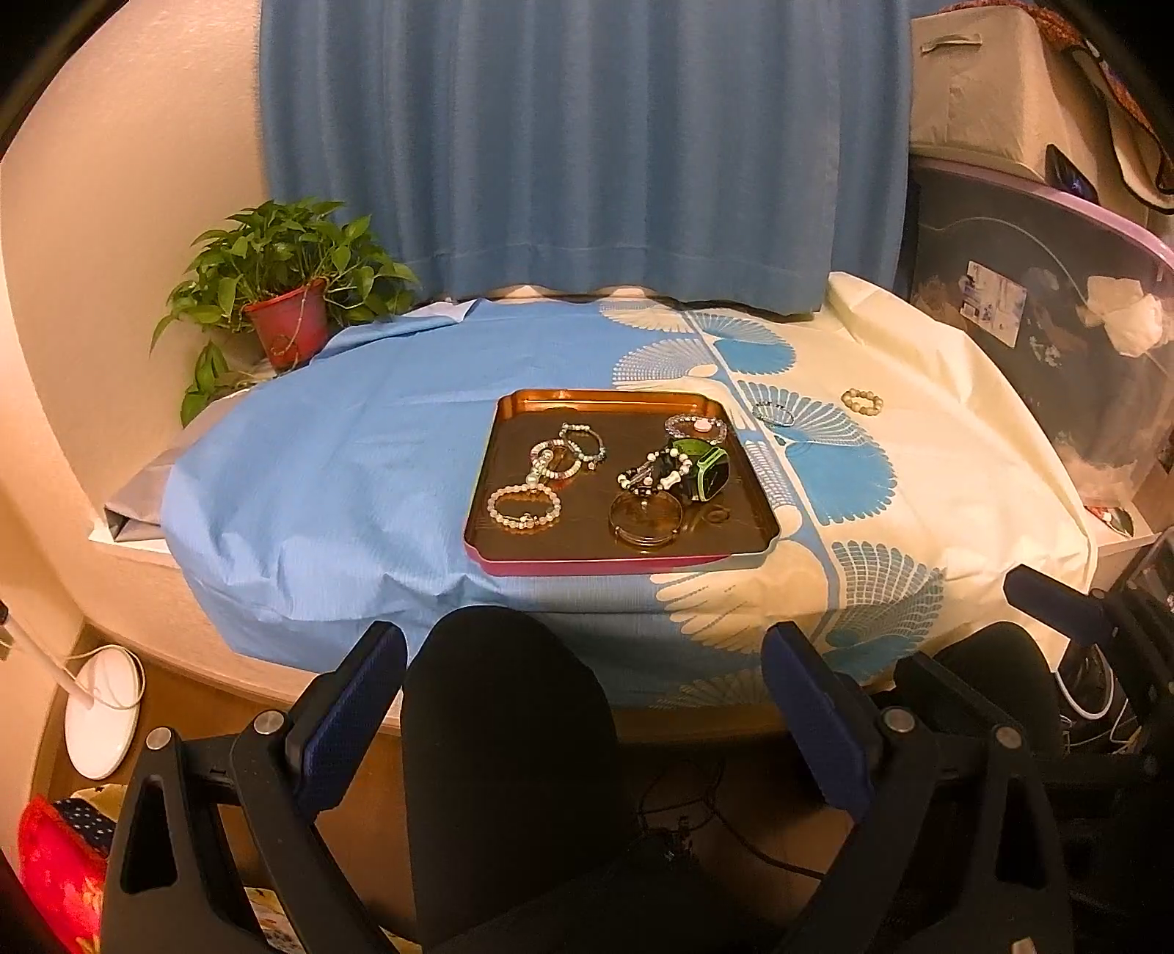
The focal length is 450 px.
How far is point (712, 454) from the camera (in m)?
0.37
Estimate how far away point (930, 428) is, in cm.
50.4
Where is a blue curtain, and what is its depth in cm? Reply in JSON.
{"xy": [588, 147], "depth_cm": 60.5}
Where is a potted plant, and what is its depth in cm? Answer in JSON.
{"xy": [283, 294], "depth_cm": 53.5}
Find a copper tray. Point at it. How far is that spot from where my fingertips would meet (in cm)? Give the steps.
Where the fingertips would meet: at (584, 616), depth: about 13.1 cm
Copper tray: at (514, 412), depth: about 50.5 cm
Forward = object depth - fingertip depth = 50.5 - 13.1 = 37.4 cm
Right of the fingertips: about -8.0 cm
Down from the fingertips: about -13.4 cm
Straight-line distance = sqrt(forward^2 + right^2 + down^2) = sqrt(37.4^2 + (-8.0)^2 + (-13.4)^2) = 40.5 cm
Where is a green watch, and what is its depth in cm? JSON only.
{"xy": [706, 470], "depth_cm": 36.7}
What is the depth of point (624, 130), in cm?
60.3
